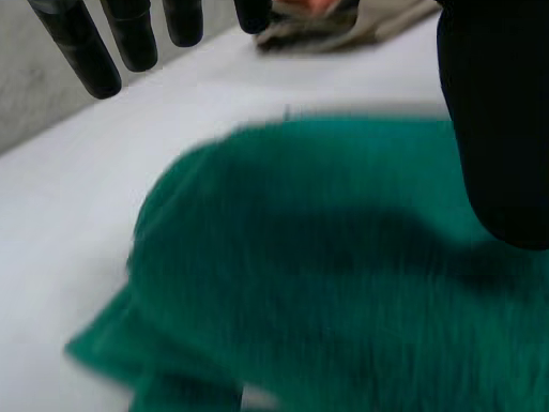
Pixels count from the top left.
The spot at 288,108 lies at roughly 15 inches from the camera.
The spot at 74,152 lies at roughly 18 inches from the camera.
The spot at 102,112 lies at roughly 22 inches from the camera.
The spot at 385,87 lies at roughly 14 inches from the camera.
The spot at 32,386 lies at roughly 8 inches from the camera.
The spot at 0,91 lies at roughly 21 inches from the camera.
